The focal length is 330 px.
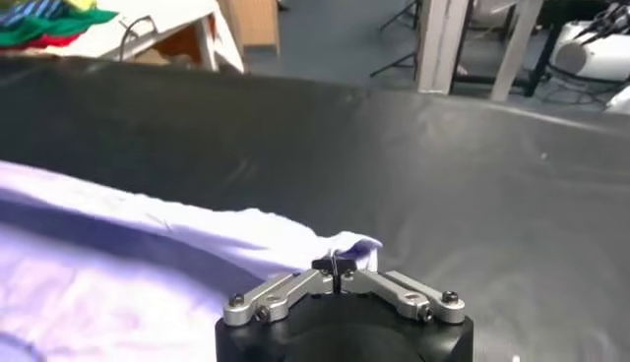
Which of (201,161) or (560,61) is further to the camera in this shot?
(560,61)

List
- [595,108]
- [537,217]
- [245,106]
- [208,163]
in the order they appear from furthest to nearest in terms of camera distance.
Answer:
[595,108]
[245,106]
[208,163]
[537,217]

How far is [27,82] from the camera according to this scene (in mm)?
632

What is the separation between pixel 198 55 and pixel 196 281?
1.197 m

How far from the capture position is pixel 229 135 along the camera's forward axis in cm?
47.0

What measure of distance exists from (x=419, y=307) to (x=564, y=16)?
224.2 cm

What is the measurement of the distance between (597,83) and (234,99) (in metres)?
2.621

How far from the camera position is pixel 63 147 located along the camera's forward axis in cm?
46.7

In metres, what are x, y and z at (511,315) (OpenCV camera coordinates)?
(0.160, 0.106, 0.265)

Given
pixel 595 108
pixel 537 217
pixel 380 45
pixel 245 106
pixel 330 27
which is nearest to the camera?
pixel 537 217

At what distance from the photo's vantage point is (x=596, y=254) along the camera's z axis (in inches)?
11.91

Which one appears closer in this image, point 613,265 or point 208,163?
point 613,265

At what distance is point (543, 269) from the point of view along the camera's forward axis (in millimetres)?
294

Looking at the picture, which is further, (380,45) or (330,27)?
(330,27)

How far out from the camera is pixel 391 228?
0.335 metres

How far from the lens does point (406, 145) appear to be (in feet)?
1.423

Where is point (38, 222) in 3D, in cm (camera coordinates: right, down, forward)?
(-28.8, 3.7, 33.1)

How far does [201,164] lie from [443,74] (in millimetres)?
1032

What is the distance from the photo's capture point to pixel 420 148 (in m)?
0.427

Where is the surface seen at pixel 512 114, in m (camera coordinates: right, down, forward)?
(0.288, -0.106, 0.474)

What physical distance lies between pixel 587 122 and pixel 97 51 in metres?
0.998

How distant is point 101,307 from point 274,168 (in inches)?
8.92

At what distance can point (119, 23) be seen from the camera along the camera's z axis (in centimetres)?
89.0
